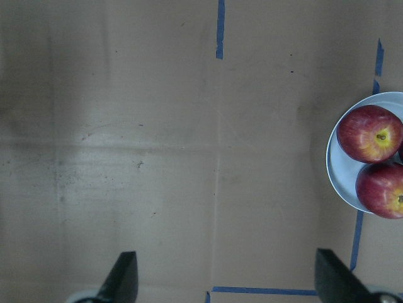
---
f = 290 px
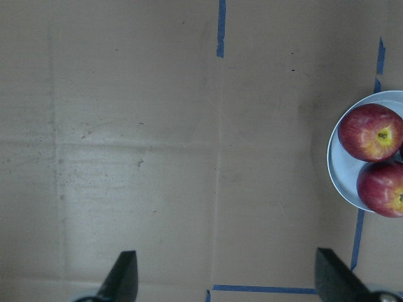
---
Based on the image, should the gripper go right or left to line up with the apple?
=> right
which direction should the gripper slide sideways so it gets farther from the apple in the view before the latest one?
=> left
